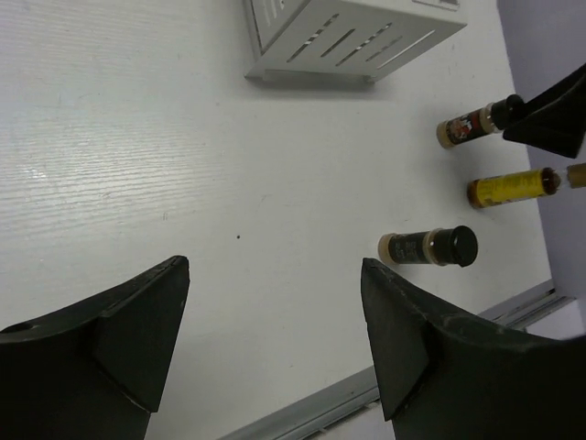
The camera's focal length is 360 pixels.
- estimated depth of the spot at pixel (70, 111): 0.283 meters
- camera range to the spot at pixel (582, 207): 0.628 meters
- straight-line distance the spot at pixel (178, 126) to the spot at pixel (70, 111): 0.085 meters
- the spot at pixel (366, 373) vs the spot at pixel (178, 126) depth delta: 0.079 meters
